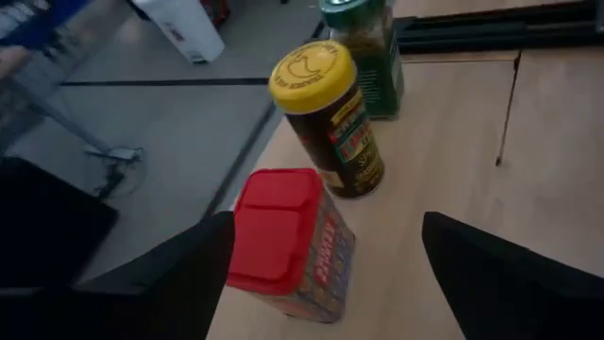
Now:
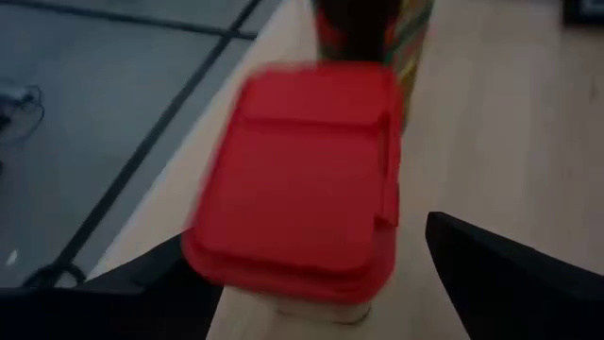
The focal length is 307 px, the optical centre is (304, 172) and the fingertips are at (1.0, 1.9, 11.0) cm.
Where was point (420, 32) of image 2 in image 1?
[363, 123]
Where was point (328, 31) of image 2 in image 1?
[303, 140]
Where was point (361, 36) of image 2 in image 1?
[320, 137]
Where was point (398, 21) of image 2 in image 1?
[336, 133]
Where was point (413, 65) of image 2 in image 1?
[369, 139]
